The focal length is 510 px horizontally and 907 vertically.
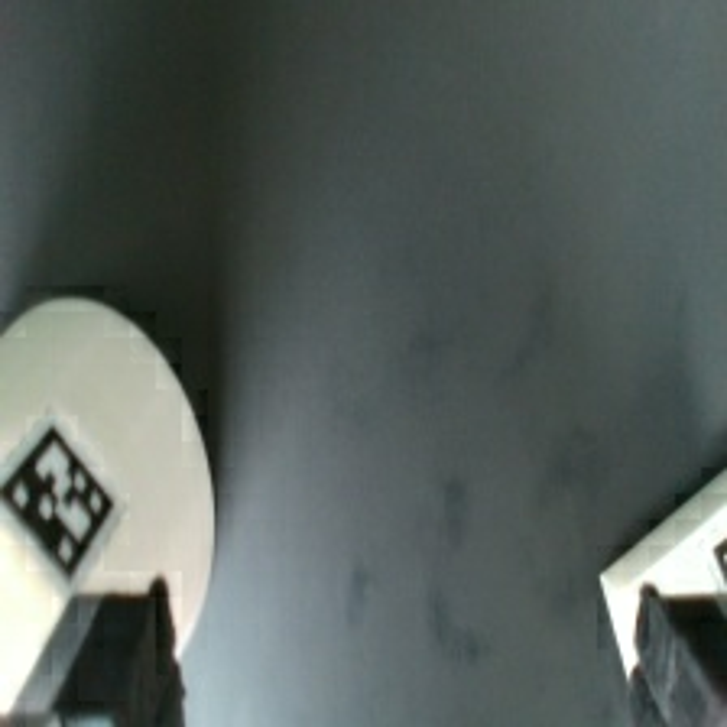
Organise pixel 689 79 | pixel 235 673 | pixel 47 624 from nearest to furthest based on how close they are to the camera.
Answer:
pixel 47 624
pixel 689 79
pixel 235 673

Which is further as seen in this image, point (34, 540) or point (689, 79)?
point (689, 79)

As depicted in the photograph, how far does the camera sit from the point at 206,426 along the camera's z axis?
0.583 feet

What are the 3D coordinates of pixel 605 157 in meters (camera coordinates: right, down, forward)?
(0.075, -0.035, 0.162)

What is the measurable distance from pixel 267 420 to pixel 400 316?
50 millimetres

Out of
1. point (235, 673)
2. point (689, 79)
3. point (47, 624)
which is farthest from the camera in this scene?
point (235, 673)

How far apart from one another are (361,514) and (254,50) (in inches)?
3.70

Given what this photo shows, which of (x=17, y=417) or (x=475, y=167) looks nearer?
(x=17, y=417)

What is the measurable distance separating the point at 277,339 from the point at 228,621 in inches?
2.52

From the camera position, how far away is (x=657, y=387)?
6.84 inches

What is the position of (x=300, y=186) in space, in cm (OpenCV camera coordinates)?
(-2.2, -3.1, 16.5)

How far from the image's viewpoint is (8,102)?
162 mm

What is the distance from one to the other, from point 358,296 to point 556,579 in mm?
92

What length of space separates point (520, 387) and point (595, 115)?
0.05 meters

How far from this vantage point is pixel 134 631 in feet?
0.25

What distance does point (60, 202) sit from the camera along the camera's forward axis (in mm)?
167

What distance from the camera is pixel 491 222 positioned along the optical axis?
166 millimetres

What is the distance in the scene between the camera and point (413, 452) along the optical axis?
0.585 feet

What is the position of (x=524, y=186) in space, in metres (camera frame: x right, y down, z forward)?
(0.050, -0.031, 0.164)

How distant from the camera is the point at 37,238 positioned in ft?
0.55

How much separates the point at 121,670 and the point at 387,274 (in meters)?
0.11

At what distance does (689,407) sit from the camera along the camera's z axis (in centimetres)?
17.5
